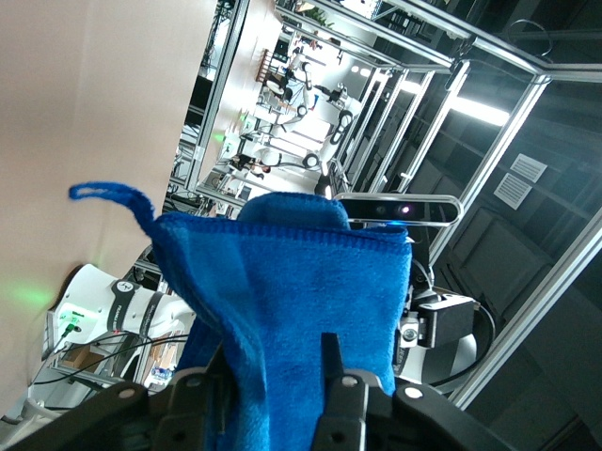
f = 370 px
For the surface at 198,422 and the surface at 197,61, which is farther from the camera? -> The surface at 197,61
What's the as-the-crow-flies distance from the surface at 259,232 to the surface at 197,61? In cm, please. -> 130.7cm
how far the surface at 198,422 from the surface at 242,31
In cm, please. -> 218.7cm
